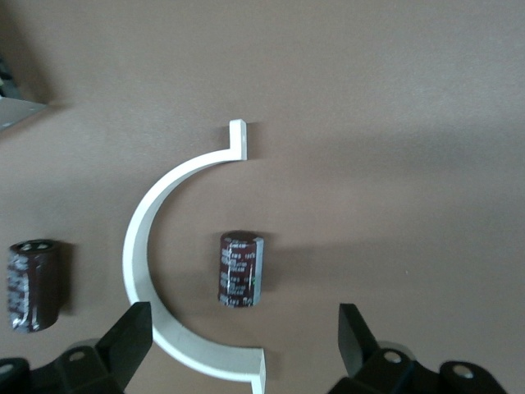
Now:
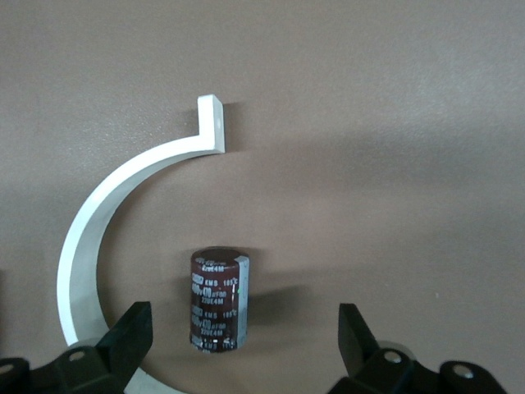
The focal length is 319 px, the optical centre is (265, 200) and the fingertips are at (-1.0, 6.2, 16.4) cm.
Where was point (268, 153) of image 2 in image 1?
[280, 160]
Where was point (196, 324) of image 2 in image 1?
[223, 286]
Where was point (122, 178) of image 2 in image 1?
[170, 181]
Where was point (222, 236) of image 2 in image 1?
[243, 222]
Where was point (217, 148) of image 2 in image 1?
[242, 158]
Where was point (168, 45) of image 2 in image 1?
[206, 78]
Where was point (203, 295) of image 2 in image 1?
[229, 264]
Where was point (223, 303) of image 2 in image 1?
[244, 271]
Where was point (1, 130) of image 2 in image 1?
[80, 139]
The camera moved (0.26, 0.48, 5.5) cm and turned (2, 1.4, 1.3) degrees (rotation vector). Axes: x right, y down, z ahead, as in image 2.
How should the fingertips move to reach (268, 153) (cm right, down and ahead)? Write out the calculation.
Match in image 1: (280, 160)
Lens distortion: small
Corrected for the turn = (280, 160) rotated by (-2, -1.4, -1.3) degrees = (271, 171)
Parallax in y = 171 - 153 = 18 px
Pixels from centre = 171 - 200 = -29 px
Depth = (focal length * move down - pixels from centre * move ahead) / parallax = (319 * 0.48 - (-29) * 5.5) / 18 = (153.12 - (-159.5)) / 18 = 312.62 / 18 = 17.4 cm
Right of the camera = (x - centre x) * depth / focal length = (268 - 265) * 17.4 / 319 = 0.2 cm
Down from the camera = (y - centre y) * depth / focal length = (153 - 200) * 17.4 / 319 = -2.6 cm
From the fingertips = (right, down, depth) - fingertips = (0.2, -2.6, 17.4) - (-1.0, 6.2, 16.4) = (1.2, -8.8, 1.0) cm
Between the fingers? no
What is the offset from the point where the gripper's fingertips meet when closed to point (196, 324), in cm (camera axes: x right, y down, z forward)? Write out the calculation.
Match in image 1: (223, 286)
Lens distortion: small
Corrected for the turn = (223, 286) rotated by (-2, -1.4, -1.3) degrees = (217, 299)
Parallax in y = 299 - 324 = -25 px
Pixels from centre = 299 - 200 = 99 px
Depth = (focal length * move down - pixels from centre * move ahead) / parallax = (319 * 0.48 - 99 * 5.5) / (-25) = (153.12 - 544.5) / (-25) = -391.38 / (-25) = 15.7 cm
Right of the camera = (x - centre x) * depth / focal length = (196 - 265) * 15.7 / 319 = -3.4 cm
Down from the camera = (y - centre y) * depth / focal length = (324 - 200) * 15.7 / 319 = 6.1 cm
From the fingertips = (right, down, depth) - fingertips = (-3.4, 6.1, 15.7) - (-1.0, 6.2, 16.4) = (-2.4, -0.1, -0.7) cm
Between the fingers? maybe
